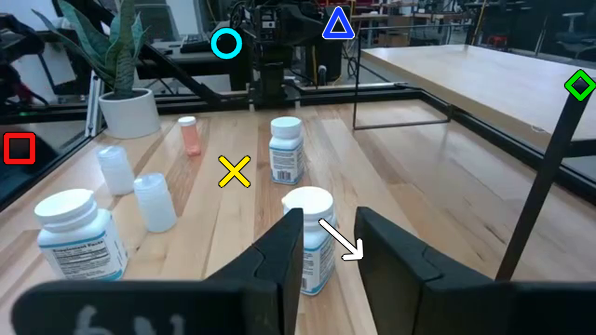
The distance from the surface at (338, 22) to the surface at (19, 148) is sixty-one centimetres.
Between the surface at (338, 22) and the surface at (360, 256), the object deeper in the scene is the surface at (338, 22).
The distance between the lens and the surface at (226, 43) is one hundred twenty-nine centimetres.
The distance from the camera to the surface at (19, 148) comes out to fifty-five centimetres.
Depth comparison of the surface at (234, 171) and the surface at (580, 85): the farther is the surface at (234, 171).
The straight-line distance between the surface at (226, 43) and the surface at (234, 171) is one hundred three centimetres.
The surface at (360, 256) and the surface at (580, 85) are seventeen centimetres apart.
